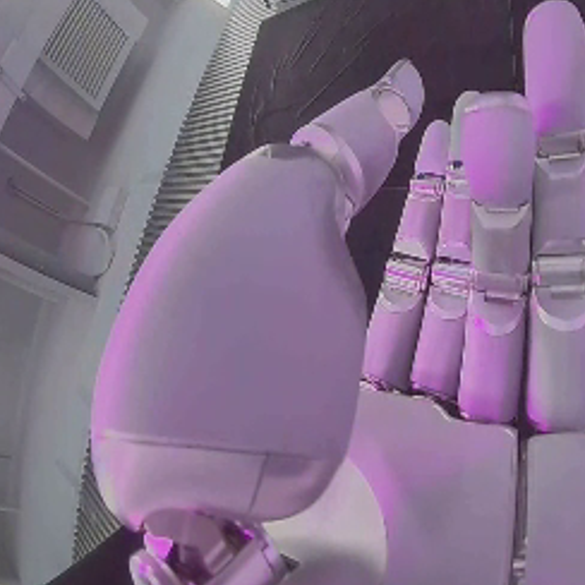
Measured in 3D, the distance from pixel (204, 130) to pixel (94, 183) is 2.7 ft.
The estimated depth of pixel (89, 281) from the camera is 5.1 ft.
Seen from the camera, pixel (204, 130) lies at a depth of 4.6 ft.
